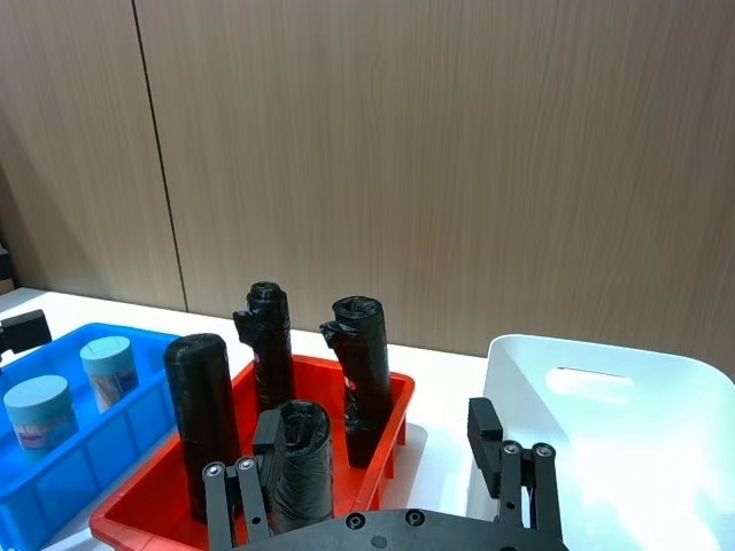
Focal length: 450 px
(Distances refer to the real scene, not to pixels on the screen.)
- The spot at pixel column 659, row 129 to the spot at pixel column 169, row 243, how far?
- 680 mm
- How far do you reckon the spot at pixel column 97, row 352 is from the spot at pixel column 667, row 332?
- 653 mm
- What distance separates the spot at pixel column 97, row 352 from the camera?
- 477 mm
- Which is at less depth: the spot at pixel column 169, row 243 or the spot at pixel column 702, row 248?
- the spot at pixel column 702, row 248
- For the spot at pixel column 667, row 332 and the spot at pixel column 659, row 106, which is farther from the camera?
- the spot at pixel column 667, row 332
- What distance separates the spot at pixel column 153, row 410 from the camera?
- 456 mm
- Find the depth of the spot at pixel column 659, row 129.
- 471 mm
